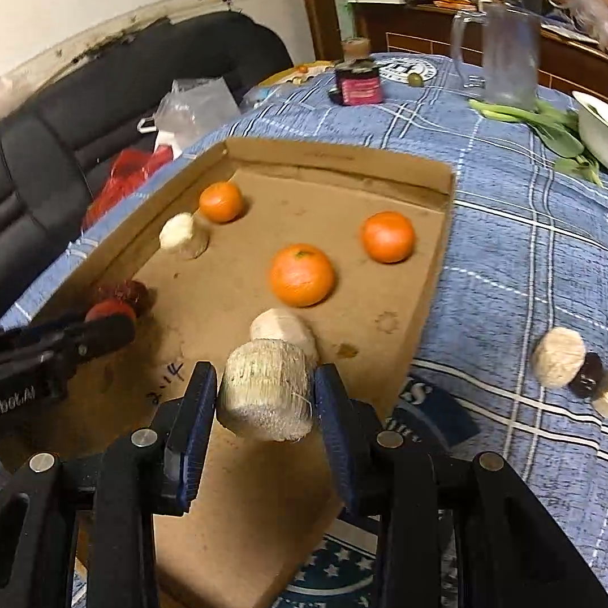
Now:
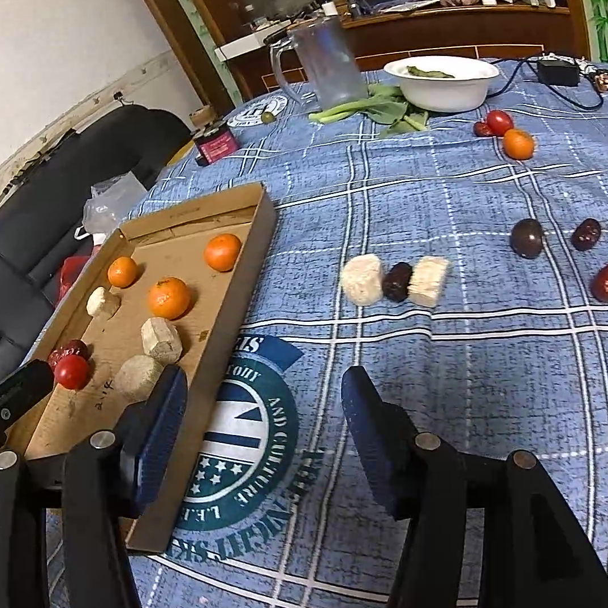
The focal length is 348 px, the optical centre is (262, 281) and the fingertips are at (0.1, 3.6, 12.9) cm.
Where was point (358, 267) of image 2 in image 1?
[563, 344]
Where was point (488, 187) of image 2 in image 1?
out of view
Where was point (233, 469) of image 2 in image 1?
[360, 564]
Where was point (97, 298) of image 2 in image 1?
[180, 229]
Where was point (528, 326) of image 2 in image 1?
out of view
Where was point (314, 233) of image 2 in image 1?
[495, 259]
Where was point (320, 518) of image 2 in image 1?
out of view
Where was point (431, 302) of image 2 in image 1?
out of view
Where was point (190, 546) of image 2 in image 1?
out of view
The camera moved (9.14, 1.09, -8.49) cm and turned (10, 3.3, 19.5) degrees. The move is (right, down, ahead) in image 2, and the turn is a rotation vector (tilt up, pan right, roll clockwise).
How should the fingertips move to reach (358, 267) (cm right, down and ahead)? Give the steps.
In image 1: (563, 344)
Lens distortion: too large to triangulate
Estimated depth ≈ 21.6 cm
Right of the camera = (x - centre x) * depth / focal length = (358 - 262) * 21.6 / 348 = 6.0 cm
Down from the camera = (y - centre y) * depth / focal length = (267 - 281) * 21.6 / 348 = -0.9 cm
Offset = (right, down, depth) - fingertips = (6.0, -0.9, 21.6) - (0.1, 3.6, 12.9) = (5.9, -4.5, 8.7) cm
Is that point where the fingertips would close? no
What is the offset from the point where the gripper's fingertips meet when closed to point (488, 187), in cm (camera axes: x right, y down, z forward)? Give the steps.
In image 1: out of view, so can't triangulate
Estimated depth ≈ 23.2 cm
Right of the camera ≈ 18.4 cm
Down from the camera ≈ -7.7 cm
Offset = (right, down, depth) - fingertips = (18.4, -7.7, 23.2) - (0.1, 3.6, 12.9) = (18.3, -11.3, 10.3) cm
Is that point where the fingertips would close? no
